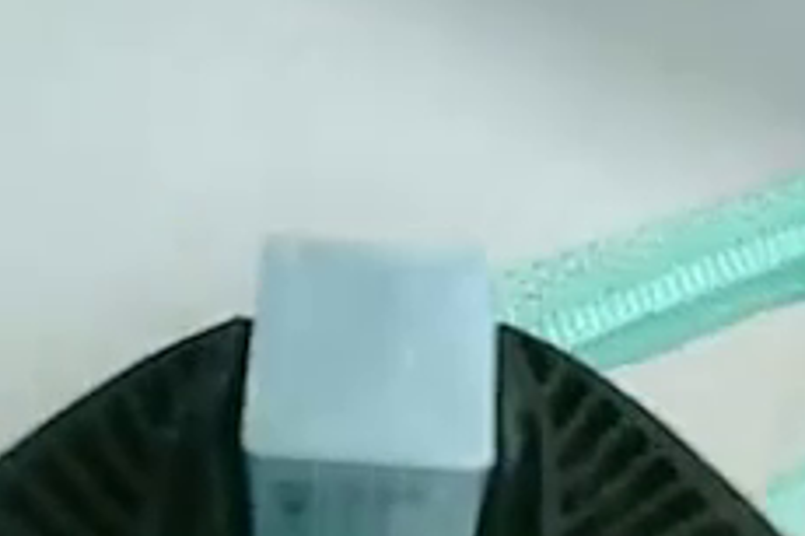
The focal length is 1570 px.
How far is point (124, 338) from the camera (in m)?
0.40
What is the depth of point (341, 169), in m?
0.44
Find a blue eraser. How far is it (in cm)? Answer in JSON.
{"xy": [365, 397], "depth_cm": 12.3}
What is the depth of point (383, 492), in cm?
12.2
